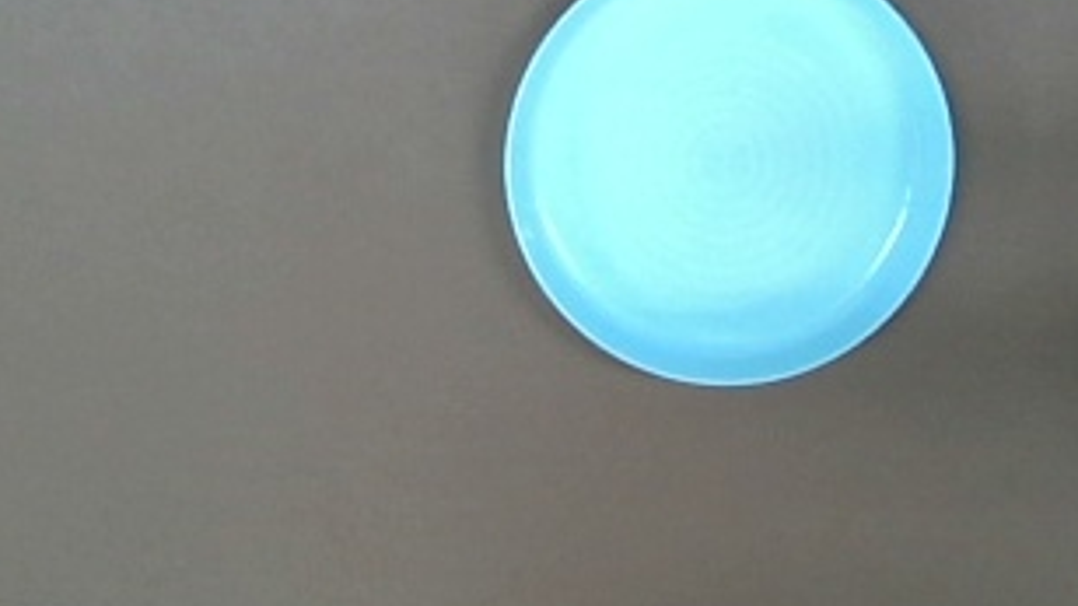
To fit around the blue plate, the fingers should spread nineteen centimetres.
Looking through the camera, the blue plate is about fifty-eight centimetres away.
